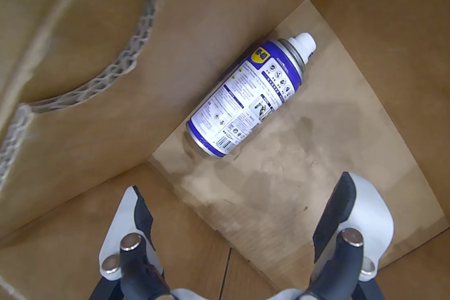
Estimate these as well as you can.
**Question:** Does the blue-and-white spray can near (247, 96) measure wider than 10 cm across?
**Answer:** No

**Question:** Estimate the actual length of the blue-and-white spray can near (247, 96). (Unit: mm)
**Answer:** 126 mm

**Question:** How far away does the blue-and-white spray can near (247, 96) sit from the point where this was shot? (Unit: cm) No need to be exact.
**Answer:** 15 cm

